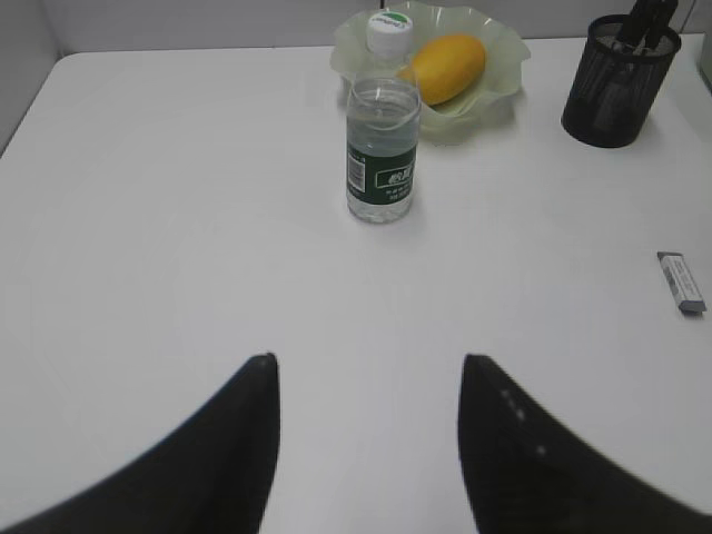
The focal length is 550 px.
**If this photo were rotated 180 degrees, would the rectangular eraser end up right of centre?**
No

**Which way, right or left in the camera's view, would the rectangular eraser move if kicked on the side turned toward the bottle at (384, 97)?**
Right

